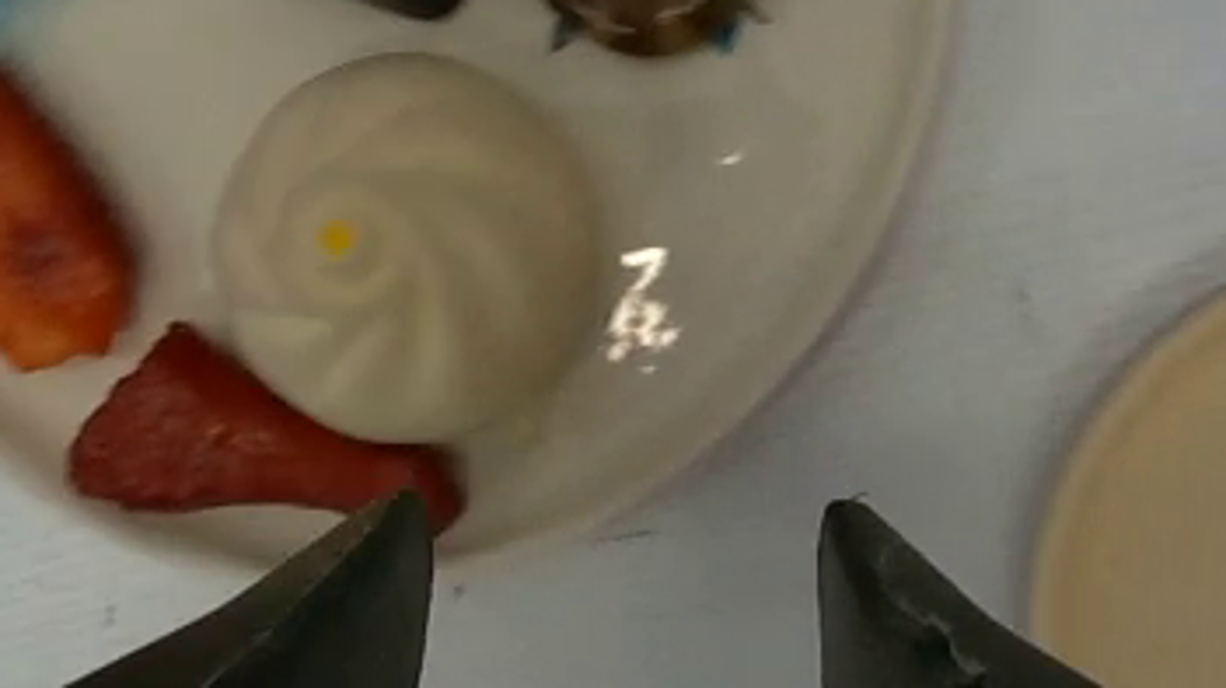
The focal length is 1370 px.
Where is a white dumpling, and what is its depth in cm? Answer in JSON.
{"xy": [410, 218], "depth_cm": 19.1}
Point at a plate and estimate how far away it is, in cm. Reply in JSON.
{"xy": [752, 165], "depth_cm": 22.1}
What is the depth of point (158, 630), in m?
0.250
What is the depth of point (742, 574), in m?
0.227
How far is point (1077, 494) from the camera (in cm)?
20.4
